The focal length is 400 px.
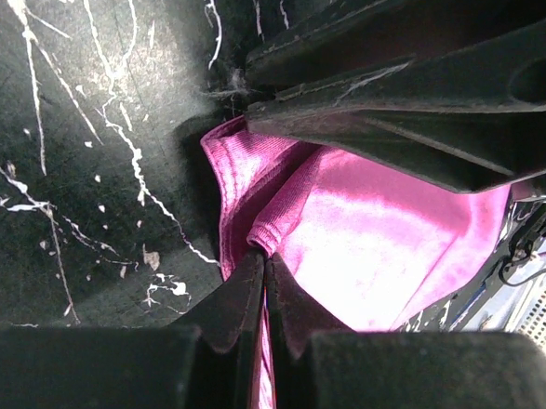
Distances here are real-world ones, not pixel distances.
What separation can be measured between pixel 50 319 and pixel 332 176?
0.119 meters

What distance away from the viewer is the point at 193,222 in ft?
0.500

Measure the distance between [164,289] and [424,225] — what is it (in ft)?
0.573

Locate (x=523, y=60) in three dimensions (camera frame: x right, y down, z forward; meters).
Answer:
(0.048, -0.028, 0.077)

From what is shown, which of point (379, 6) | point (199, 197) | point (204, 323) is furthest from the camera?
point (199, 197)

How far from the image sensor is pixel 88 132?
11.3 cm

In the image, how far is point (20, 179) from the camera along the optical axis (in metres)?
0.107

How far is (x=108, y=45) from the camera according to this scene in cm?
10.5

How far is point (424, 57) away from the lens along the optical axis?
12.4 cm

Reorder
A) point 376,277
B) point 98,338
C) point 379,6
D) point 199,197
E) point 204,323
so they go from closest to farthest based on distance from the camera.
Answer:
point 98,338
point 204,323
point 379,6
point 199,197
point 376,277

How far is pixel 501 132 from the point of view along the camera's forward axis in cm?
11.3

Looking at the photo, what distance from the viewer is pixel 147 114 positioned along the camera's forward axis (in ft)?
0.398

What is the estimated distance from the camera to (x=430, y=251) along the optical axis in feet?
0.939

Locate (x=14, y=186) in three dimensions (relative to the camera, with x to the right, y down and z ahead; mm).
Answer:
(-69, -5, 107)

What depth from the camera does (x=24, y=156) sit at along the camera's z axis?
10.5 cm

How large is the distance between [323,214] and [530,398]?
154 mm

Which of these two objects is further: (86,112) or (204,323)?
(86,112)

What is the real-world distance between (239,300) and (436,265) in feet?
0.809

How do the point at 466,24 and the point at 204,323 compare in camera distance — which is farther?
the point at 466,24

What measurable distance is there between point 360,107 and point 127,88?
0.065 metres

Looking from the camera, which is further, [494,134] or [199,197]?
[199,197]

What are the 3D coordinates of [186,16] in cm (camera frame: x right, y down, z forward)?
(-2.5, -5.4, 11.5)

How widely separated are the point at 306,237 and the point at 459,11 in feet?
0.360
